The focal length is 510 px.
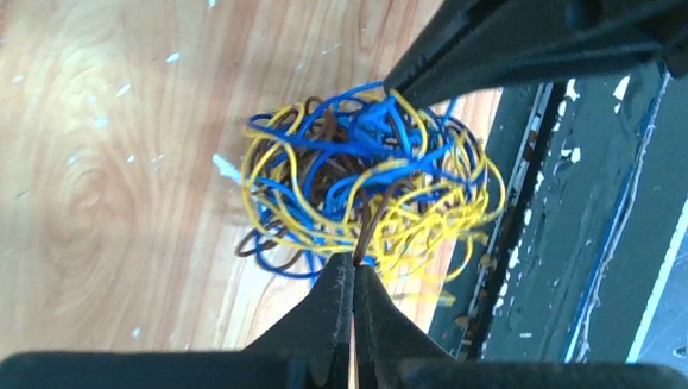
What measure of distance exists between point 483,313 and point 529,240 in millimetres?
48

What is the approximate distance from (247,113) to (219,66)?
2.1 centimetres

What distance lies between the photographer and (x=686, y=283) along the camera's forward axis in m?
0.328

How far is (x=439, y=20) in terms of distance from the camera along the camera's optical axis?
140mm

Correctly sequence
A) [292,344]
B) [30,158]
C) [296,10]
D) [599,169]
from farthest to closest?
[599,169], [296,10], [30,158], [292,344]

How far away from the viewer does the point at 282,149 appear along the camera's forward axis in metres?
0.170

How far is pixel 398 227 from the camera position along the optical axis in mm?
168

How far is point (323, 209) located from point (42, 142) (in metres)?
0.102

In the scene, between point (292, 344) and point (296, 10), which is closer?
point (292, 344)

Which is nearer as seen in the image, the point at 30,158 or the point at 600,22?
the point at 600,22

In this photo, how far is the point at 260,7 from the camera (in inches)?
7.71

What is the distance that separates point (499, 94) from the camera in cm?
24.3

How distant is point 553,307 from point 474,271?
55 mm

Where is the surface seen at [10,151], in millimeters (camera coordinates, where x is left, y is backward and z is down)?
(114, -177, -15)

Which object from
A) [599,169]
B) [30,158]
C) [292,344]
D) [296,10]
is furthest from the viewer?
[599,169]

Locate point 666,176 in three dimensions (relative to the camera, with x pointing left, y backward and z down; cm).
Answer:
(-19.0, -29.6, -1.1)

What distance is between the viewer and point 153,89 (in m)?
0.189

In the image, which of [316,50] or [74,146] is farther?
[316,50]

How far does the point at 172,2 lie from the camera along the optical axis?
0.606 feet

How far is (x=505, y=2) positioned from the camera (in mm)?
126

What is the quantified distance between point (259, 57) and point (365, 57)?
45 mm

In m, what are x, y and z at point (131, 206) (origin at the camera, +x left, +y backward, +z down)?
(0.080, -0.196, 0.005)

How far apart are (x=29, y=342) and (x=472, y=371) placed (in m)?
0.209
